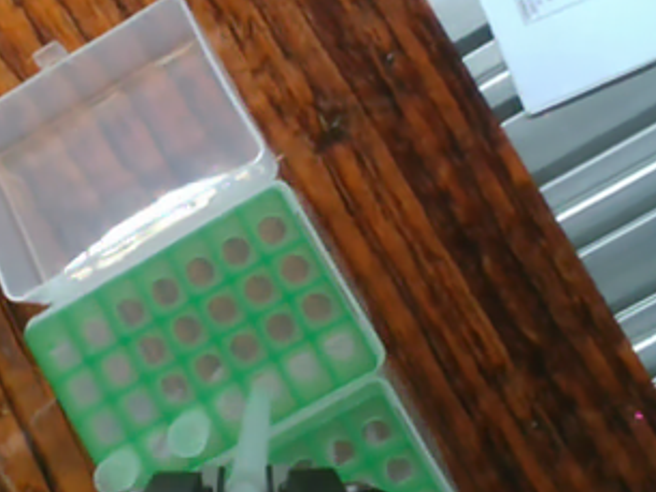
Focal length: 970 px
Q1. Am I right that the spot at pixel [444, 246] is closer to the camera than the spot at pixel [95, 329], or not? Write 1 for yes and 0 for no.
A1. 0

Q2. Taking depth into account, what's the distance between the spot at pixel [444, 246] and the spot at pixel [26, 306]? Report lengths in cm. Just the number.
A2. 22.9

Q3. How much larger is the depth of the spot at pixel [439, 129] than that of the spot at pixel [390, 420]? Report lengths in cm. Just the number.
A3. 11.7

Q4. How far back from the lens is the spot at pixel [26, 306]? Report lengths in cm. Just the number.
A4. 52.6

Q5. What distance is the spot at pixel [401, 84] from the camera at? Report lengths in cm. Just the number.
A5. 51.0

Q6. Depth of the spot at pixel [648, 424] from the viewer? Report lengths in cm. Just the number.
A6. 53.2

